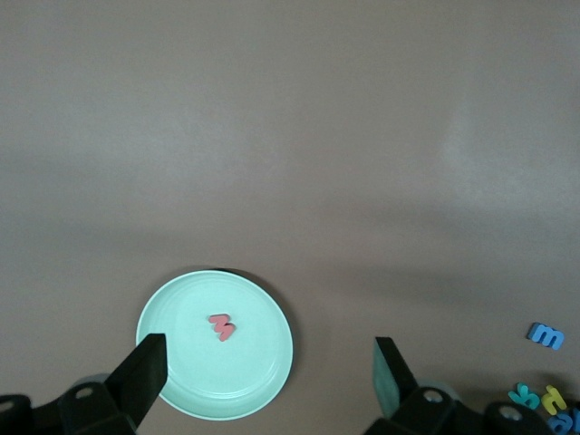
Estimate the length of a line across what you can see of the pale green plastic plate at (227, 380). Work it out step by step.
Physical size: about 20.0 cm
Opposite edges: (186, 273), (249, 414)
Size in the image = sqrt((249 - 186)^2 + (414 - 273)^2) = 154 px
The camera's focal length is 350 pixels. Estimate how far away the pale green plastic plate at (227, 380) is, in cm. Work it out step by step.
Depth = focal length * physical size / size in the image = 350 * 20.0 / 154 = 45.5 cm
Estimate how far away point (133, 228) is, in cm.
45.2
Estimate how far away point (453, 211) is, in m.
0.432
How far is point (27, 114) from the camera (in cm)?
44.0
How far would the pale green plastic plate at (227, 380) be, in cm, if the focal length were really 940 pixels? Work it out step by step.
Depth = focal length * physical size / size in the image = 940 * 20.0 / 154 = 122.1 cm
